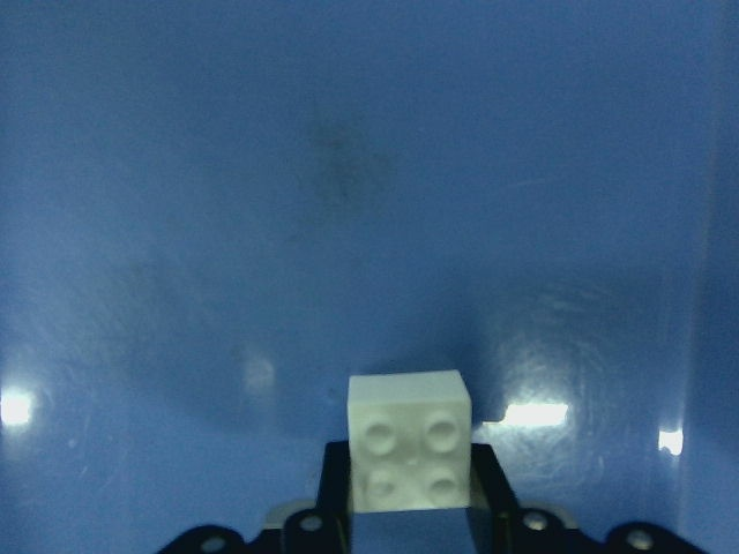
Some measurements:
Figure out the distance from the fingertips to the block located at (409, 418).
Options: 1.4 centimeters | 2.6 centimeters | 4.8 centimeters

2.6 centimeters

